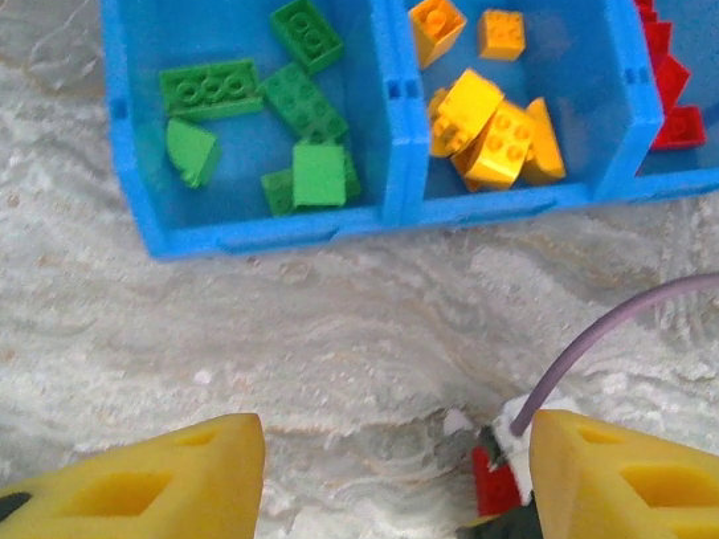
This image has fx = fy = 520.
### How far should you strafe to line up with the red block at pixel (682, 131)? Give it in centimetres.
24.1cm right

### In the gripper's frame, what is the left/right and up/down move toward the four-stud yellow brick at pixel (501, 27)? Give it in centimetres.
8.5cm right / 5.1cm up

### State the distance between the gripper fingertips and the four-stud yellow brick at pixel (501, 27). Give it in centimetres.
39.2cm

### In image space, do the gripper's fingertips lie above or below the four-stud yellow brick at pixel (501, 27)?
below

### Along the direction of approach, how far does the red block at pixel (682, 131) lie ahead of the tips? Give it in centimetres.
36.4cm

